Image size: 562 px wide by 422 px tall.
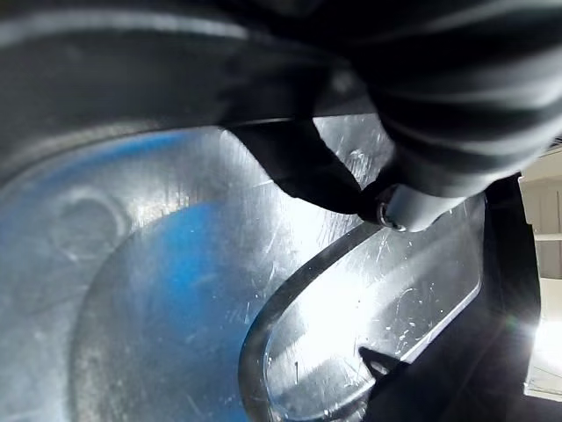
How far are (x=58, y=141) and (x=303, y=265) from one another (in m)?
0.08

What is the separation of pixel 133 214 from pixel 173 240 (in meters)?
0.01

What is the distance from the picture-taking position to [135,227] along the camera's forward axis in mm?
76

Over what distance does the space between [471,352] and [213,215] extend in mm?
188

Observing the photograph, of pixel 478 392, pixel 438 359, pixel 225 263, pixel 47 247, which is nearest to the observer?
pixel 47 247

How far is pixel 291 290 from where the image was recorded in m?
0.10

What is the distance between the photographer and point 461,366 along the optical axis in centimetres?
16.1

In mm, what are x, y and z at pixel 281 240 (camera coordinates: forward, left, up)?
(99, 3, -8)

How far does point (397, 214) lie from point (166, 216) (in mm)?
83

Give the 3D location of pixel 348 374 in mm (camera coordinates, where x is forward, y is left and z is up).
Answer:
(129, -29, -76)

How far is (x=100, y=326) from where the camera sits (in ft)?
0.24

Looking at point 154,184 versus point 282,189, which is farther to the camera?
point 282,189

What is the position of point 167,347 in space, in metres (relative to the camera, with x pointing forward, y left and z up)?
(0.079, 0.036, -0.039)

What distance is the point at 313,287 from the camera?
0.347 ft

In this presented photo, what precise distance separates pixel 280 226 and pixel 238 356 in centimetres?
4.6

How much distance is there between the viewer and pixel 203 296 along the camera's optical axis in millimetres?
84

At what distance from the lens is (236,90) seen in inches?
2.99

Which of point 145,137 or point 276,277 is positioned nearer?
point 145,137

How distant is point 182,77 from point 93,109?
0.076 ft

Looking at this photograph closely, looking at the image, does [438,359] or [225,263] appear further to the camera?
[438,359]

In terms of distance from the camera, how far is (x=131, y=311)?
76mm

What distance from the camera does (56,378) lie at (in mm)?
65

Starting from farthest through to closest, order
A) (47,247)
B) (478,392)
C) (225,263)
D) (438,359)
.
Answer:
(438,359) → (478,392) → (225,263) → (47,247)
